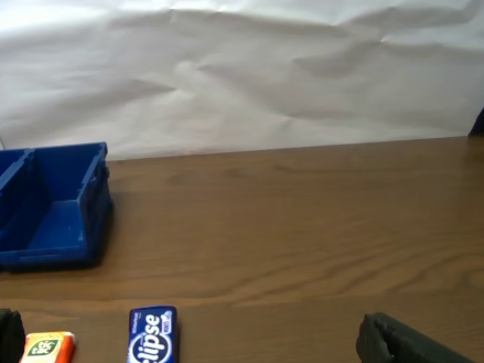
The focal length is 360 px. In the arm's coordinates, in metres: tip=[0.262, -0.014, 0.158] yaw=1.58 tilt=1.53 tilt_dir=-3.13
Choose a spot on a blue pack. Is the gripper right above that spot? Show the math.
Blue pack: pixel (153, 345)
Spot straight below the gripper: below the image
Gap right in the image: about -0.042 m
Gap up in the image: about 0.103 m
Image right, in the arm's axes = (cos(yaw), sin(yaw)) = (cos(1.58), sin(1.58)) = (-0.009, 1.000)
Image up, in the arm's axes = (-sin(yaw), cos(yaw)) = (-1.000, -0.009)
Move = gap right * image right + gap up * image up = -0.042 * (-0.009, 1.000) + 0.103 * (-1.000, -0.009) = (-0.103, -0.043) m
Target = tip + move = (0.262, -0.014) + (-0.103, -0.043) = (0.159, -0.057) m
Length of the move = sqrt((-0.103)^2 + (-0.043)^2) = 0.112 m
Lined up (within 0.02 m)? 0.112 >= 0.02, so no
